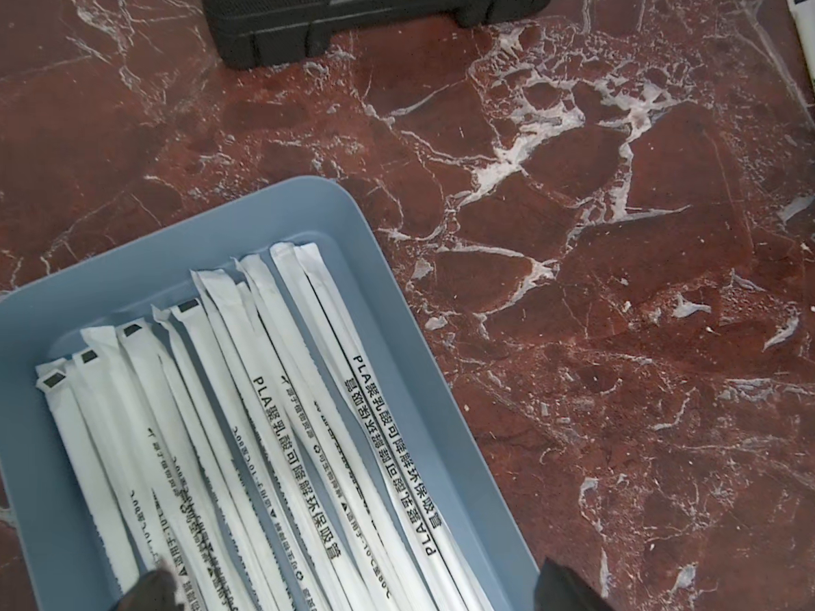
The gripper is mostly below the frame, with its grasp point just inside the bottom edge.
Input: Say how far the tool tip is from the blue-grey storage box at (301, 211).
Output: 19.4 cm away.
